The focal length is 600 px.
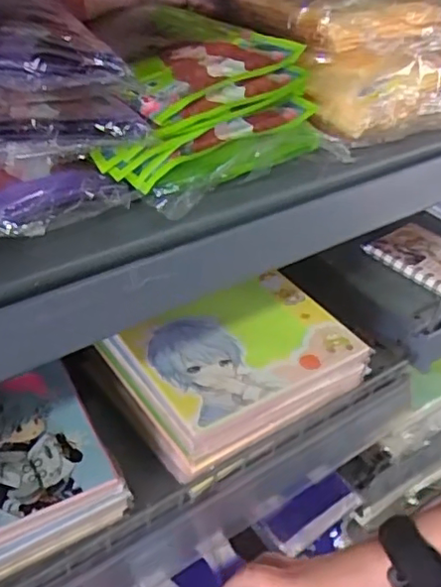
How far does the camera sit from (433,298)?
58.1cm

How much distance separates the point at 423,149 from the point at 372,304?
0.696 feet

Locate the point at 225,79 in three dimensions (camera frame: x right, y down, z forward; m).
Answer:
(0.003, -0.111, 0.306)

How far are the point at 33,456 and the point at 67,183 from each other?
0.223m

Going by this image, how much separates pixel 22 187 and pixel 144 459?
28.2 centimetres

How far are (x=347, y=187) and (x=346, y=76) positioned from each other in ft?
0.224

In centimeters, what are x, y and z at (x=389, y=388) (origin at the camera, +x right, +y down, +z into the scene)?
(15.4, 8.6, 54.9)

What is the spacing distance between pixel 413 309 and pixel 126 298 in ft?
1.231

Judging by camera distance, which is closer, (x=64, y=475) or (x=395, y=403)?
(x=64, y=475)

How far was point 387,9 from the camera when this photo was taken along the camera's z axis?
1.140ft

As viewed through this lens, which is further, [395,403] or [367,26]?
[395,403]

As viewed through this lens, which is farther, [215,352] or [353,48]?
[215,352]

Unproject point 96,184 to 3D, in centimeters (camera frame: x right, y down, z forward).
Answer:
(-5.9, -5.2, 28.0)

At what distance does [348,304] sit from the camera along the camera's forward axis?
57.2 centimetres

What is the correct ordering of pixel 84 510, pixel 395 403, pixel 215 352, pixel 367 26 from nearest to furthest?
pixel 367 26, pixel 84 510, pixel 215 352, pixel 395 403

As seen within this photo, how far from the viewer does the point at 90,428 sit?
43.4cm

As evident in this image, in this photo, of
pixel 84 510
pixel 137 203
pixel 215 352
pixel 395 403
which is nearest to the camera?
pixel 137 203

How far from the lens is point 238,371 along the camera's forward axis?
0.453m

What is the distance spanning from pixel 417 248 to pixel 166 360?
31.3cm

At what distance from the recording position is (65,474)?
40.6 centimetres

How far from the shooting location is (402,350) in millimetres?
563

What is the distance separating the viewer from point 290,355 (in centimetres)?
47.1

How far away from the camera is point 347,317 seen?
1.886ft
